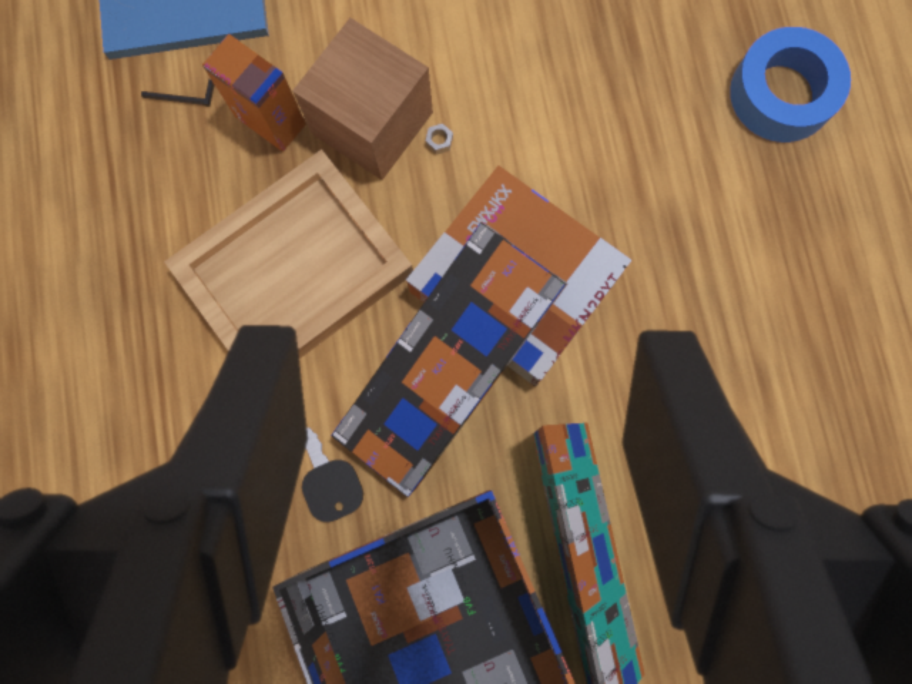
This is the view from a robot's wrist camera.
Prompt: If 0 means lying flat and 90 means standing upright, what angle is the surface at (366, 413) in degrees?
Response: 18

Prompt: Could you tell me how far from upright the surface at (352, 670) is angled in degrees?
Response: 90

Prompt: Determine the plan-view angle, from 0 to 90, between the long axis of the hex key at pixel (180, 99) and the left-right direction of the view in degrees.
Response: 8

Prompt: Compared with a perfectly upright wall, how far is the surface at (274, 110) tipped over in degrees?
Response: 0

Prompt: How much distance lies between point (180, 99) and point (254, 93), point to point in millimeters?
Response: 79

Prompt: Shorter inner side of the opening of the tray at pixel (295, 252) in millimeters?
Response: 59

